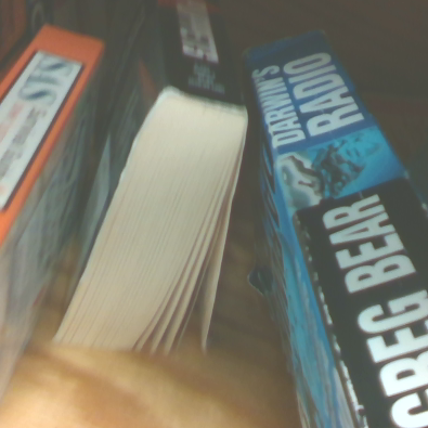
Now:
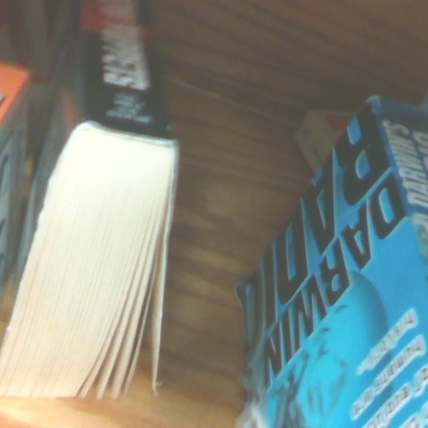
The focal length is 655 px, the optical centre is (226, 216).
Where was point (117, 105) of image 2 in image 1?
[196, 75]
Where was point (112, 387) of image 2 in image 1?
[165, 343]
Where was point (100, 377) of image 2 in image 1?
[155, 332]
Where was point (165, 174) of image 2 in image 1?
[238, 143]
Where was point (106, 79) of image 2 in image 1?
[184, 50]
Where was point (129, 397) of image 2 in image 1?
[179, 354]
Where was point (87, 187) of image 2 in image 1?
[166, 151]
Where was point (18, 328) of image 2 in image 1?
[89, 281]
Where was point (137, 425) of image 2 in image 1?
[188, 378]
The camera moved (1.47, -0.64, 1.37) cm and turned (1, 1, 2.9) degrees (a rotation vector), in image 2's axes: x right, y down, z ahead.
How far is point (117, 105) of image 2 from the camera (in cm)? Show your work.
Match in image 1: (196, 75)
Lens distortion: small
Without the rotation = (196, 75) rotated by (-1, -1, -2.9) degrees = (178, 89)
Disparity in x = 178 - 117 = 61 px
Pixels from centre = 178 - 226 = -48 px
Depth = (focal length * move right - pixels from centre * move ahead) / disparity = (655 * 1.47 - (-48) * 1.37) / 61 = (962.85 - (-65.76)) / 61 = 1028.61 / 61 = 16.9 cm
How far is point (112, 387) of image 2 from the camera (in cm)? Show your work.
Match in image 1: (165, 343)
Lens distortion: small
Without the rotation = (165, 343) rotated by (-1, -1, -2.9) degrees = (160, 358)
Disparity in x = 160 - 112 = 48 px
Pixels from centre = 160 - 226 = -66 px
Depth = (focal length * move right - pixels from centre * move ahead) / disparity = (655 * 1.47 - (-66) * 1.37) / 48 = (962.85 - (-90.42)) / 48 = 1053.27 / 48 = 21.9 cm
